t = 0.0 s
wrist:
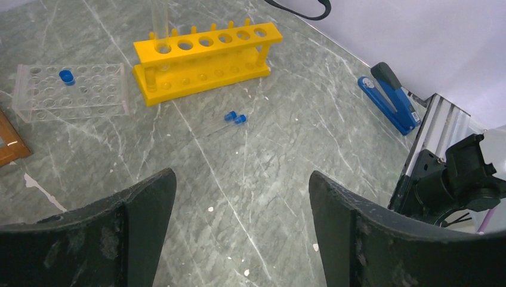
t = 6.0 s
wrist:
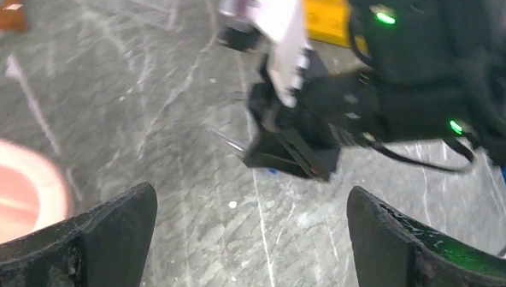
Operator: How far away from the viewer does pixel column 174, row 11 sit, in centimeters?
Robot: 40.1cm.
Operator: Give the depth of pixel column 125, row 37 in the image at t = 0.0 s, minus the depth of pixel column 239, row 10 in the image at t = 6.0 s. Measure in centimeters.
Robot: 24.7cm.
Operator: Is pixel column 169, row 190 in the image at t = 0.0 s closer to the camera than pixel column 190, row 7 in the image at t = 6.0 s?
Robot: Yep.
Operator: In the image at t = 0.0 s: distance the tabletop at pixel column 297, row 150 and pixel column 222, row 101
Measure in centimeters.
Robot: 15.6cm.
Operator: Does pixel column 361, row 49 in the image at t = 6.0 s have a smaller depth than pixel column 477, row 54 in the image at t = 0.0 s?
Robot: Yep.
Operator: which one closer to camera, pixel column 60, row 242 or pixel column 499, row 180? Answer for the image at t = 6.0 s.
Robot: Pixel column 60, row 242.
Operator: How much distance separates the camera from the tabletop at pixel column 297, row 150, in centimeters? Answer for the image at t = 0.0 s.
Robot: 43.9cm.
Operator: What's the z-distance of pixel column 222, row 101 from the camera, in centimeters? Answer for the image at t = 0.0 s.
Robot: 45.0cm.
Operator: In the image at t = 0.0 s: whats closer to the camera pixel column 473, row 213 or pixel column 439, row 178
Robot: Pixel column 439, row 178.
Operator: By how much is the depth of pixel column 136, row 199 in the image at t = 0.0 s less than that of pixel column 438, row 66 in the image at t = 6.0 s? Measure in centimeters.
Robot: 9.0cm.
